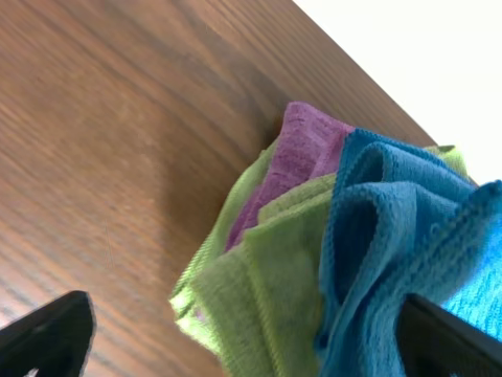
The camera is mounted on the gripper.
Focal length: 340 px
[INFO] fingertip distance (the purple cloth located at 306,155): 14.4 centimeters
